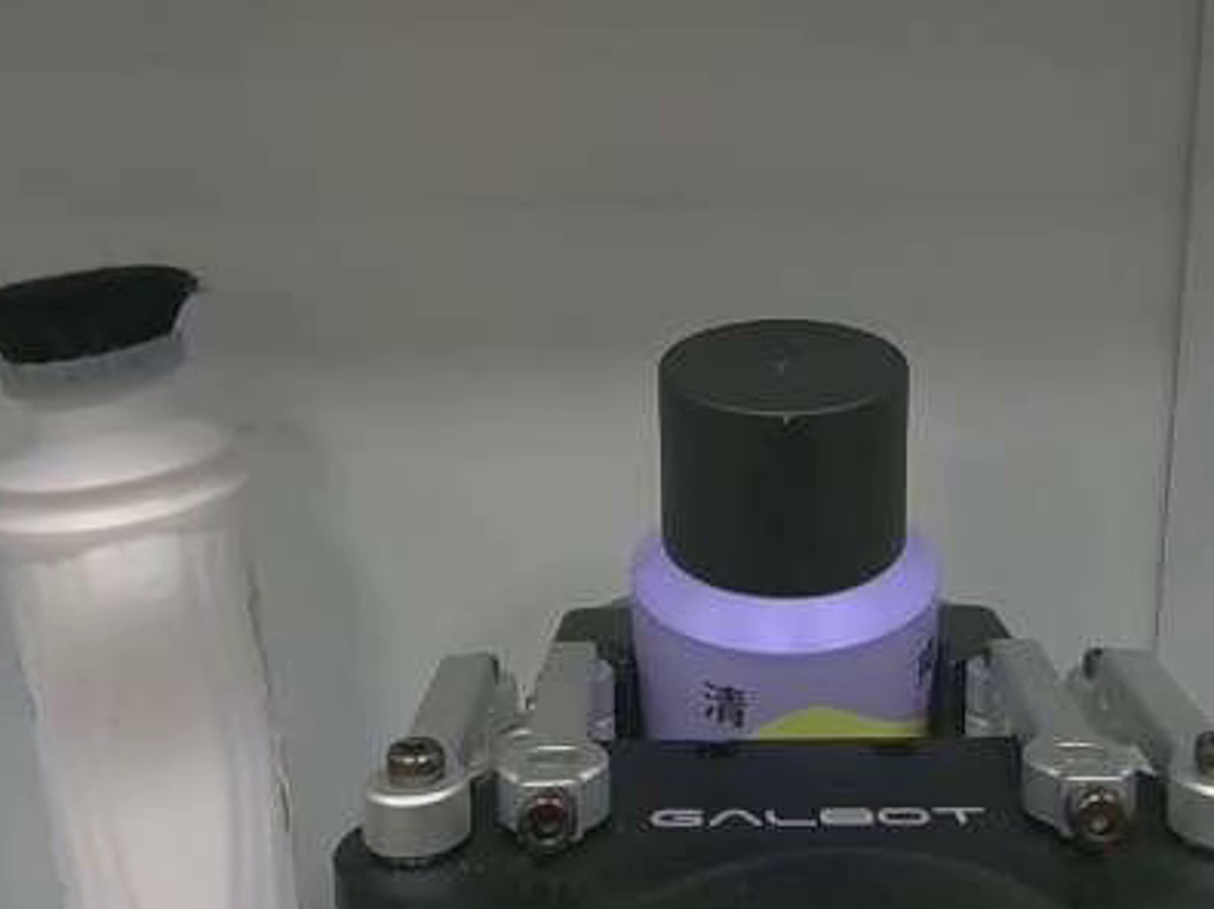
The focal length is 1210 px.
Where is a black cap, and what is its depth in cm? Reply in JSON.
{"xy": [99, 311], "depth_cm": 17.9}
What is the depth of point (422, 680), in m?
0.257
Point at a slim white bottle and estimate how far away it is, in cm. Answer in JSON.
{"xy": [112, 523], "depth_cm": 18.0}
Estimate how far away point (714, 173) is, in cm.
24.4
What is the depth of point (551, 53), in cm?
23.4
